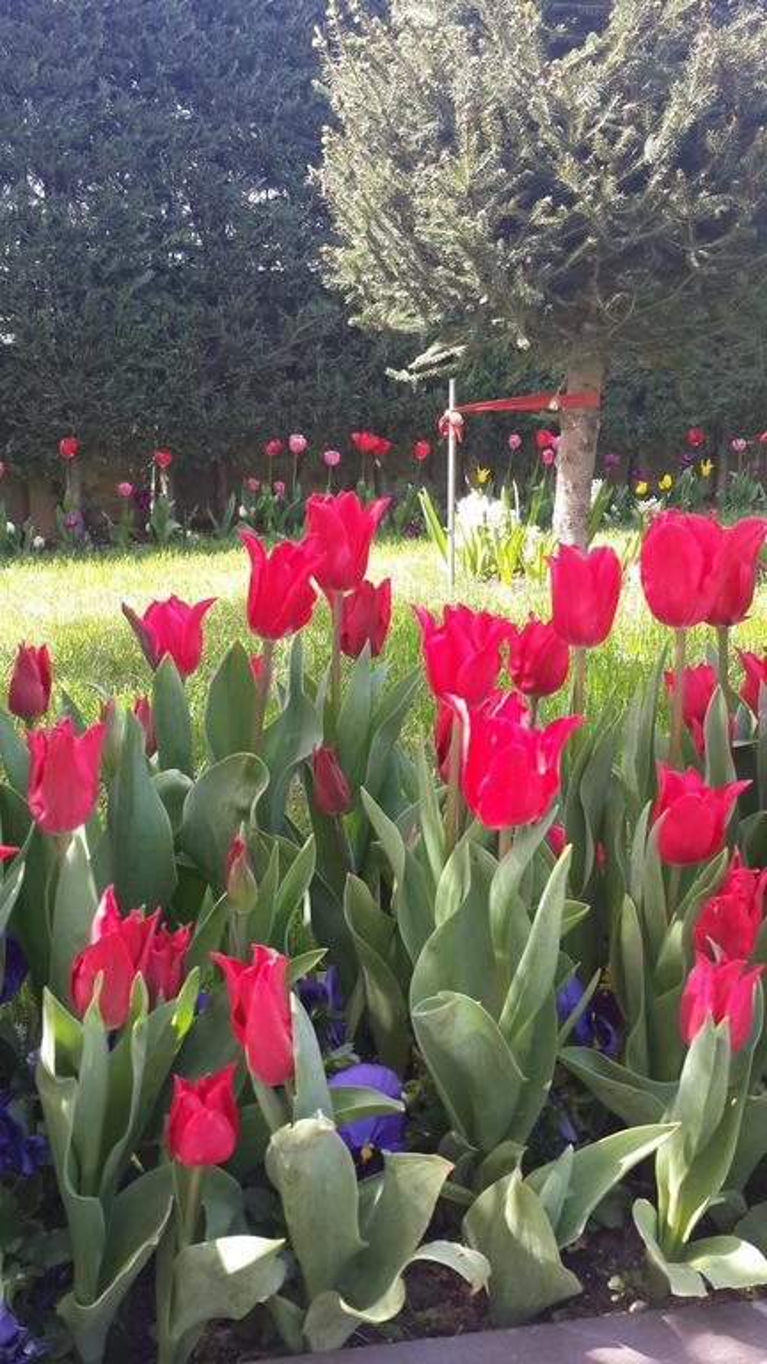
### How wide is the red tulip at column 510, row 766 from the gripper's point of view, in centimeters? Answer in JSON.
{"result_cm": 6.7}

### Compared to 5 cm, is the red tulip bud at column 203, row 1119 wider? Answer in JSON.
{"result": false}

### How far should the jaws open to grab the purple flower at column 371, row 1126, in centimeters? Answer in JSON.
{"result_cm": 4.5}

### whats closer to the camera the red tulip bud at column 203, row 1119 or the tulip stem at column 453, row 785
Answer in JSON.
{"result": "red tulip bud"}

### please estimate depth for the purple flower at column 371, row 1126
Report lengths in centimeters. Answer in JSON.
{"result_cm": 130.3}

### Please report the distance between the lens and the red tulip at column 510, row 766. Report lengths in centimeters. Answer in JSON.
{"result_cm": 119.9}

